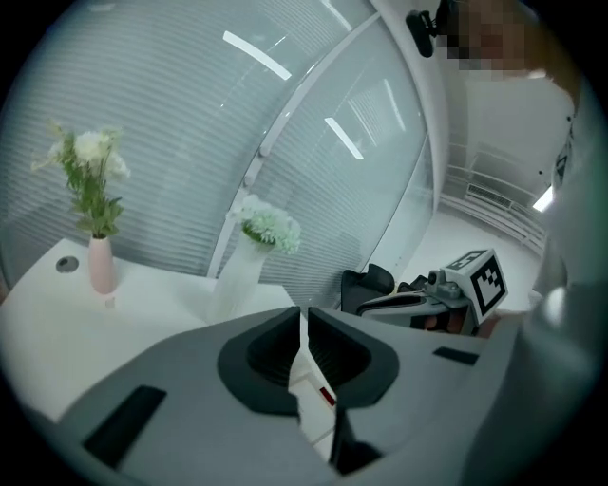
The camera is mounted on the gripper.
[request] Need to know how much deeper pixel (x=209, y=210) is than pixel (x=237, y=255).
(A) 0.116m (B) 0.243m (C) 0.056m (D) 0.510m
[reply] (A) 0.116m
[request] Is pixel (x=421, y=318) out past 0.05m from the camera?
(A) No (B) Yes
[reply] (B) Yes
[request] Estimate depth: pixel (x=345, y=159).
(A) 0.568m (B) 0.268m
[reply] (A) 0.568m
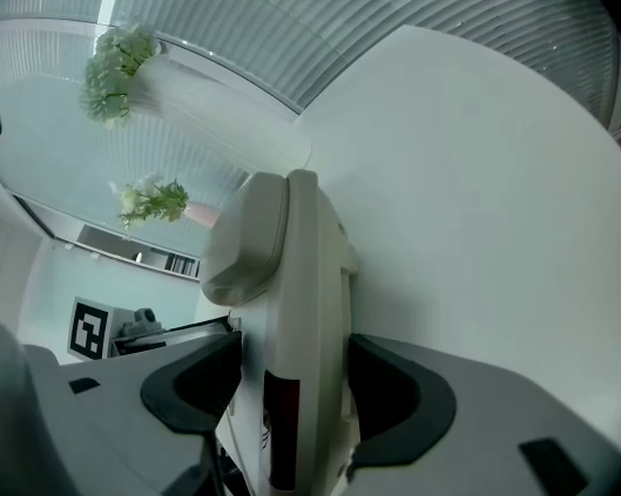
[request] Need to know how much deeper pixel (x=371, y=248) is than the cream telephone near (x=298, y=286).
(A) 0.026m (B) 0.052m
[reply] (B) 0.052m
[request] Is pixel (x=144, y=298) out past 3m from the camera?
(A) No (B) Yes
[reply] (A) No
[request] Estimate depth: pixel (x=373, y=282).
(A) 0.109m (B) 0.055m
[reply] (A) 0.109m
